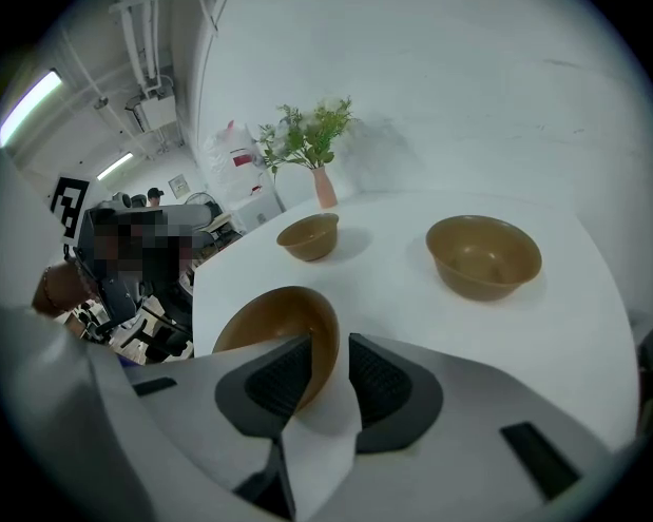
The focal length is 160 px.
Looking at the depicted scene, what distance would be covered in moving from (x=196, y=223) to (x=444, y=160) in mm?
495

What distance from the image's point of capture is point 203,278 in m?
0.401

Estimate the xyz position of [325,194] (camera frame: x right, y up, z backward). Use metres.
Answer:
(-0.004, 0.213, -0.489)

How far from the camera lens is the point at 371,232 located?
29.5cm

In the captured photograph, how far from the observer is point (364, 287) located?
0.642 ft

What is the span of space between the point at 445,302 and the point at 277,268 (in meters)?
0.275

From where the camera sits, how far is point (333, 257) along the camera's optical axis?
26.8 cm

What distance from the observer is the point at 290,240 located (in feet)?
0.990

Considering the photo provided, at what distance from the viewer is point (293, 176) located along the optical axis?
2.564 feet

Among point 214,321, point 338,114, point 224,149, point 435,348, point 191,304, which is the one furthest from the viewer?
point 191,304

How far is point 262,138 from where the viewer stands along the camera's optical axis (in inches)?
15.55

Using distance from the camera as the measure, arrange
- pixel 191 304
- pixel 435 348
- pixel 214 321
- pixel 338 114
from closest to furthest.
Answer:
pixel 435 348 → pixel 214 321 → pixel 338 114 → pixel 191 304

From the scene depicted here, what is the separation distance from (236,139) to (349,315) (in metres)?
1.208

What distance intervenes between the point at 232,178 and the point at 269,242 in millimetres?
785

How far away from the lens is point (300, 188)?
807mm

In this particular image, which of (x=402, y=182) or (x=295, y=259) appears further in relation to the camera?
(x=402, y=182)

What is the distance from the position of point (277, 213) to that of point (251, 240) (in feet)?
2.067

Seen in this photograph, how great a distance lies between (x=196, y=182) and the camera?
3.733 meters

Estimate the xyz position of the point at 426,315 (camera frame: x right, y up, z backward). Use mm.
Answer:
(101, -56, -141)

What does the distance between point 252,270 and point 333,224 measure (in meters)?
0.205

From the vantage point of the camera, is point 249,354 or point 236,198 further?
point 236,198

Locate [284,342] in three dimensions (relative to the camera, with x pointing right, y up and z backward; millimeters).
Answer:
(-27, -52, -94)

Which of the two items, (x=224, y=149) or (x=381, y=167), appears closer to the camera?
(x=381, y=167)
